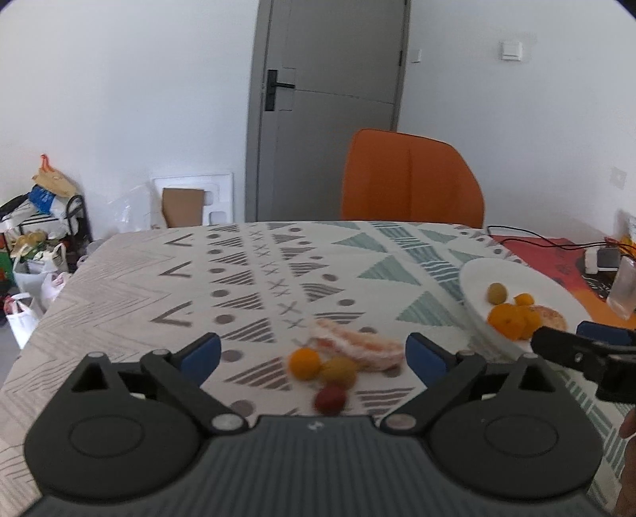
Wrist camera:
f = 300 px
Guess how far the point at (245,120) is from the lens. 140.9 cm
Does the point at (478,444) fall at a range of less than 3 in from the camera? Yep
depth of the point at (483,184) 105.2 cm
